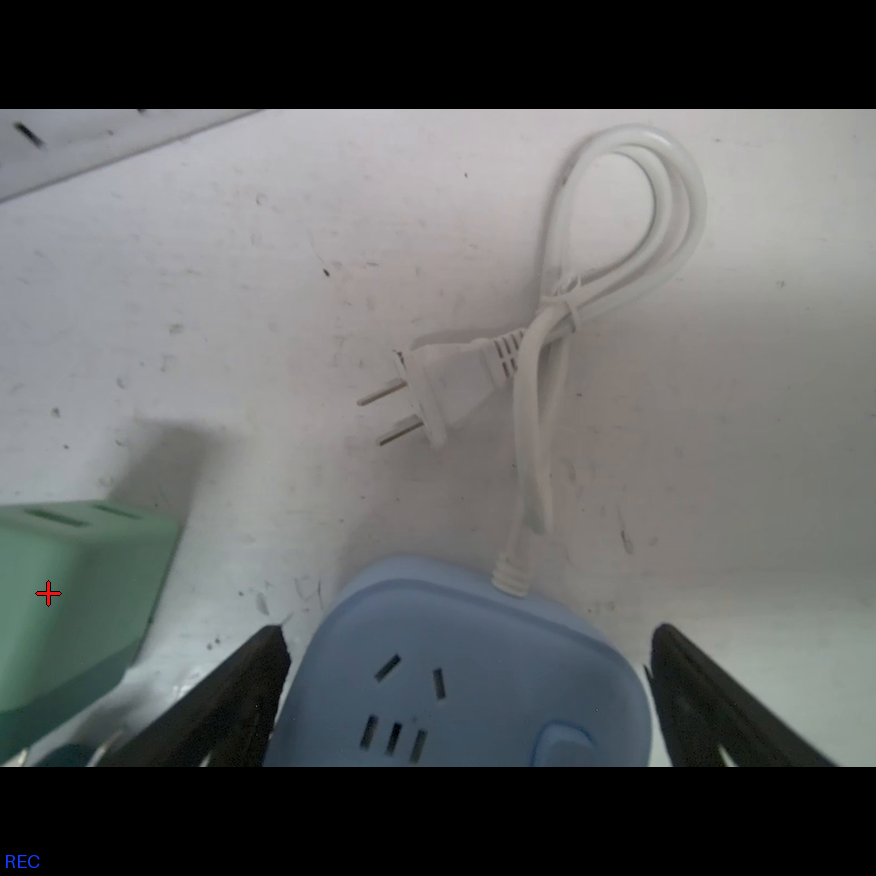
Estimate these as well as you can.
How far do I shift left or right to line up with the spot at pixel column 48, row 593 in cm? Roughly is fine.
9 to the left

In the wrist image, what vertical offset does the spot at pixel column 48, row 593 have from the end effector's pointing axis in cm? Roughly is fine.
2 up

